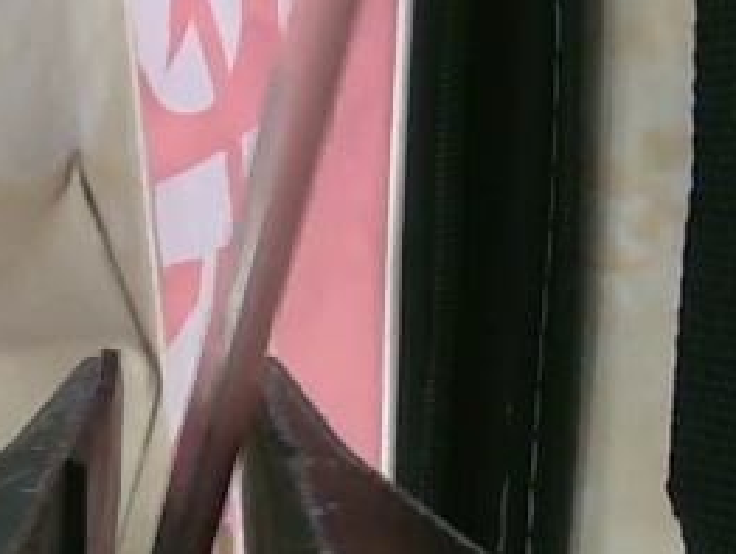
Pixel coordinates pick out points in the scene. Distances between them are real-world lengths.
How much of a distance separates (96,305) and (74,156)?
0.300 feet

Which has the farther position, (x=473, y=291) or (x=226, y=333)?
(x=473, y=291)

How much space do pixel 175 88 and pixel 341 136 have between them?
0.132 metres

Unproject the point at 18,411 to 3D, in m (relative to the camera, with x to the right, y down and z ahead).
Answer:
(-0.132, 0.051, 0.406)

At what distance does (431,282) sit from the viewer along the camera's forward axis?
192 mm

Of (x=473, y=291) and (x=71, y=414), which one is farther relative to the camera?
(x=473, y=291)

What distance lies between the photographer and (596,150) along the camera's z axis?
0.629ft

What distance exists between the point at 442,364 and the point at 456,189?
0.030 meters

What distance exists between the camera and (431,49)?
0.599 ft

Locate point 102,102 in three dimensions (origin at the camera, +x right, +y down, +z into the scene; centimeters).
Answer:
(-11.3, -7.4, 45.6)

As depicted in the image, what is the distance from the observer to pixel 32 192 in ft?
1.572

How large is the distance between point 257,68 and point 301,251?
5.7cm

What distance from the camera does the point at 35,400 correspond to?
40.6 cm

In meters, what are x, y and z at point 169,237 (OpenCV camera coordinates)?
(-0.063, -0.012, 0.343)

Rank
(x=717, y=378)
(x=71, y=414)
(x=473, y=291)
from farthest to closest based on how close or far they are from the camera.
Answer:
(x=473, y=291), (x=717, y=378), (x=71, y=414)

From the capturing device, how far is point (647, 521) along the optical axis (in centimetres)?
18.8

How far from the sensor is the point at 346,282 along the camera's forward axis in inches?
8.42

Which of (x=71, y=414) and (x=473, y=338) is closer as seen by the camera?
(x=71, y=414)

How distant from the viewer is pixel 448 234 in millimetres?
189

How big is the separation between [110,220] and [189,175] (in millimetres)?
140

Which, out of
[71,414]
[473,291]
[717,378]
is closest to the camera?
[71,414]

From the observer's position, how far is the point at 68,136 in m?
0.506

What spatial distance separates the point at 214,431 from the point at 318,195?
0.114m
